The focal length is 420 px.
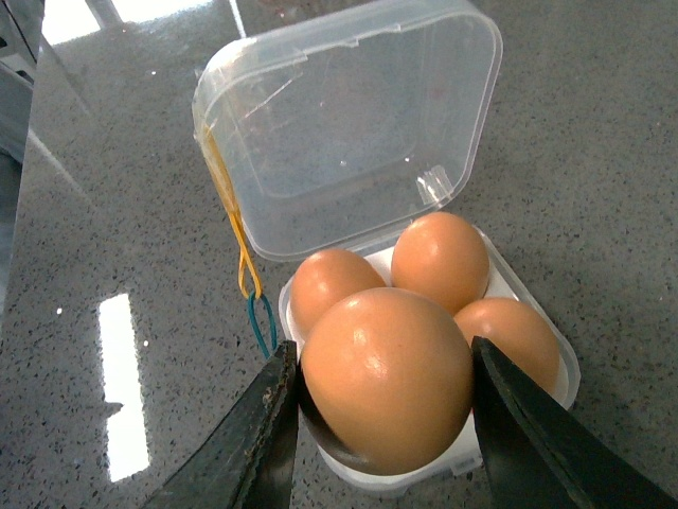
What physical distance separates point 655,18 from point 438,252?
1.199ft

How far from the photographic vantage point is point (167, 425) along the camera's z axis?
19.7 centimetres

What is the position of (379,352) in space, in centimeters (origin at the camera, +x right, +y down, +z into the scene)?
(0.8, 1.8, 8.4)

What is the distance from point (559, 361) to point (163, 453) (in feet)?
0.561

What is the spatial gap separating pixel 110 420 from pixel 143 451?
2.6 centimetres

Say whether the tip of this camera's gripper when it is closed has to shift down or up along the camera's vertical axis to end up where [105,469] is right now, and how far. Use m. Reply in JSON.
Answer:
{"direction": "down", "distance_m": 0.072}

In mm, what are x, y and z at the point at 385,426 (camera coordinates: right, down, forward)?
(9, 32, 82)

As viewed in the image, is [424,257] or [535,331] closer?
[535,331]

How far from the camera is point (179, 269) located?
0.255 meters

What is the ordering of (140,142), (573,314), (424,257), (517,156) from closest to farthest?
(424,257), (573,314), (517,156), (140,142)

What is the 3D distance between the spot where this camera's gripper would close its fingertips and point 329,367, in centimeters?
1.7

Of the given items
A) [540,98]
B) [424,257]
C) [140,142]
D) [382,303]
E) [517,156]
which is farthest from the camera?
[140,142]

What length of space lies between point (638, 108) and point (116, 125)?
415mm

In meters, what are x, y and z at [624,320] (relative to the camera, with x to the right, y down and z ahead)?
(0.134, 0.029, 0.196)

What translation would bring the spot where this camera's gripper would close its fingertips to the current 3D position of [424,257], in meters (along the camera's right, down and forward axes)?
(0.026, -0.024, 0.070)

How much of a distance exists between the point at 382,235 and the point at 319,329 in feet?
0.406

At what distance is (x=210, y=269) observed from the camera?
25.1 centimetres

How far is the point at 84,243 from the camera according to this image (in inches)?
11.11

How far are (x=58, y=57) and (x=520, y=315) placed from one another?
1.900ft

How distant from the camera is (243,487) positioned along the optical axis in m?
0.064

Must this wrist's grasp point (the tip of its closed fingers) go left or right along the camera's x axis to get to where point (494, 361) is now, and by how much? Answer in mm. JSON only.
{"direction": "right", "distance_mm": 24}

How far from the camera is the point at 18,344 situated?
0.782 feet

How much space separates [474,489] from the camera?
6.43 inches

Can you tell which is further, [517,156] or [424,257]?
[517,156]

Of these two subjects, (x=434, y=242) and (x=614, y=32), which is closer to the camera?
(x=434, y=242)

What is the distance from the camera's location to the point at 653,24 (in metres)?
0.356

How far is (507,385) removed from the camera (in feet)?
0.261
